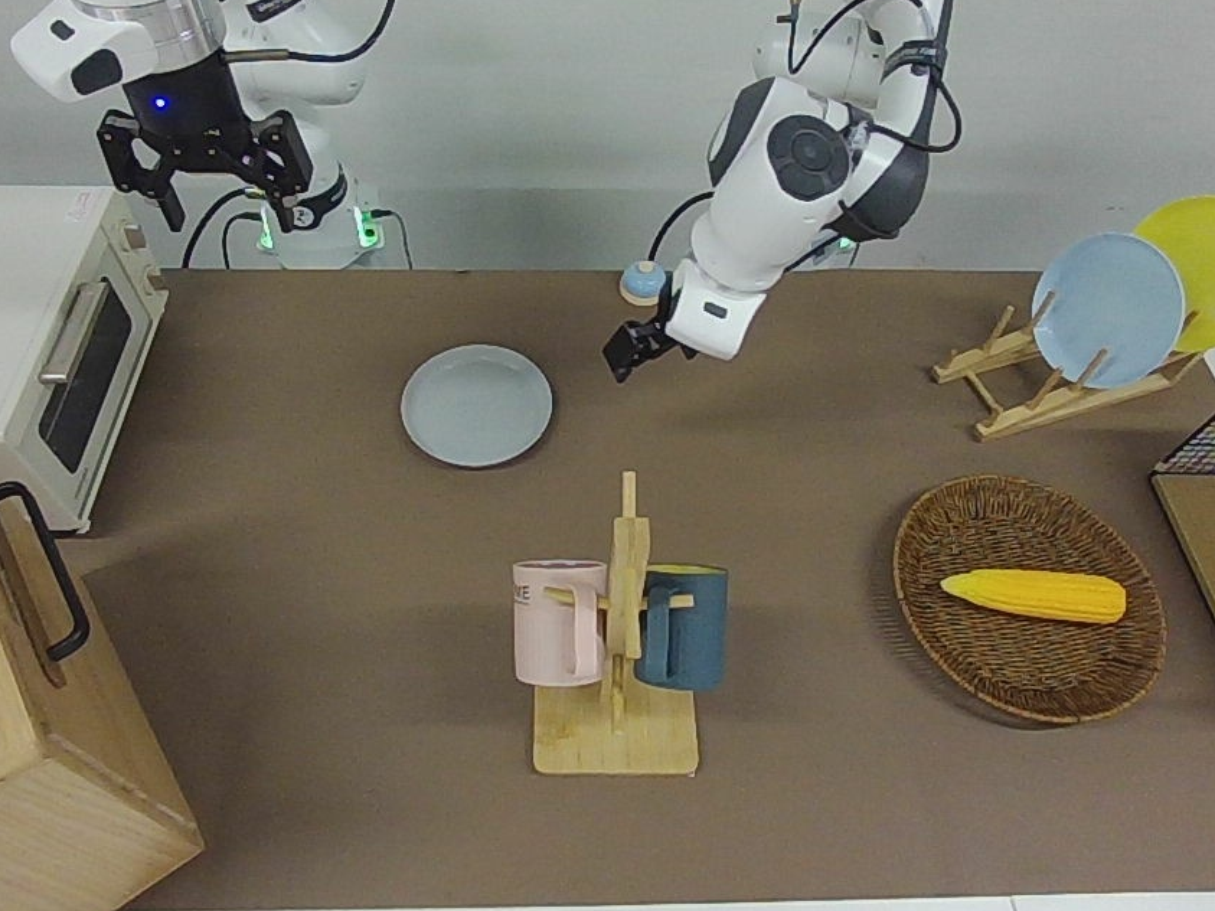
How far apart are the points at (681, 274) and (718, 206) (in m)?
0.078
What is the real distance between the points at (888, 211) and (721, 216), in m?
0.150
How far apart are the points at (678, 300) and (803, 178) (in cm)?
16.3
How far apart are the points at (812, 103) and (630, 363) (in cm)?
30.2
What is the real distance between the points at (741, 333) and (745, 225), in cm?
10.6
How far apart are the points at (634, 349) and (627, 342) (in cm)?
1.1
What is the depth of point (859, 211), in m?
0.760
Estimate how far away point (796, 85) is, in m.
0.748
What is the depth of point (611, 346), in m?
0.891
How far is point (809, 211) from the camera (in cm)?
67.9
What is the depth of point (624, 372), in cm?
93.0
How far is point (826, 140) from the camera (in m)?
0.679
